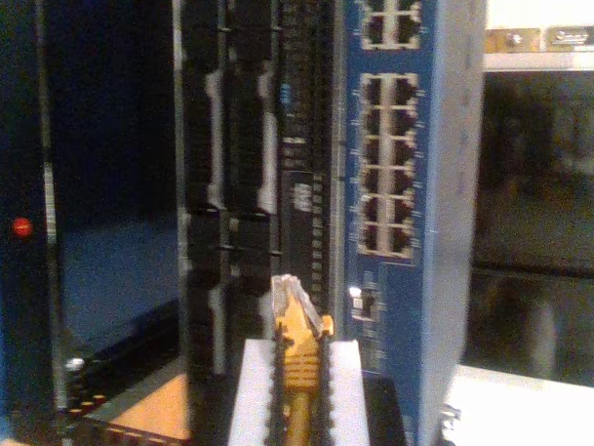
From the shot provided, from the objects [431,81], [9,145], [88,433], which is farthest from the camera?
[88,433]

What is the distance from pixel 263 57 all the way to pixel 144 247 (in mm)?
254

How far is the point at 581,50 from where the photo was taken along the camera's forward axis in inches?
92.40

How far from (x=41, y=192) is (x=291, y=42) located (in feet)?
0.629

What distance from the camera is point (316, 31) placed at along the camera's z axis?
280 mm

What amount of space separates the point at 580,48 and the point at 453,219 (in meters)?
2.343

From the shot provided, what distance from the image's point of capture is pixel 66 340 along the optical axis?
16.53 inches

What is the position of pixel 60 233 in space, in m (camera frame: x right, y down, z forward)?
(-0.155, 0.007, 0.395)

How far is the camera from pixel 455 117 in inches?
13.69

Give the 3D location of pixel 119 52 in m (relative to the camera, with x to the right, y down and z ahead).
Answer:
(-0.127, -0.123, 0.433)

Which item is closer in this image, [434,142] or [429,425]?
[434,142]

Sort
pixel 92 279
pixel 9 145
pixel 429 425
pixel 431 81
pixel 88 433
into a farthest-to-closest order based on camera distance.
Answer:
pixel 92 279 > pixel 88 433 > pixel 9 145 > pixel 429 425 > pixel 431 81

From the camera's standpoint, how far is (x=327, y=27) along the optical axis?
27.9 centimetres

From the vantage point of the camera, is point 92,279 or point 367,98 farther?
point 92,279

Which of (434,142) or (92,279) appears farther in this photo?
(92,279)

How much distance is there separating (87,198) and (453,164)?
9.94 inches

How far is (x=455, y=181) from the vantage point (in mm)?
366

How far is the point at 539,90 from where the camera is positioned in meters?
1.977

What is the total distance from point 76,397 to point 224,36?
28.1 centimetres

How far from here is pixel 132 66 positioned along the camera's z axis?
0.448 m

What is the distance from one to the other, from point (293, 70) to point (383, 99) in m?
0.045

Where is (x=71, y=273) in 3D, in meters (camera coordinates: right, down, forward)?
(-0.158, 0.036, 0.422)

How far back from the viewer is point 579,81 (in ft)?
6.350
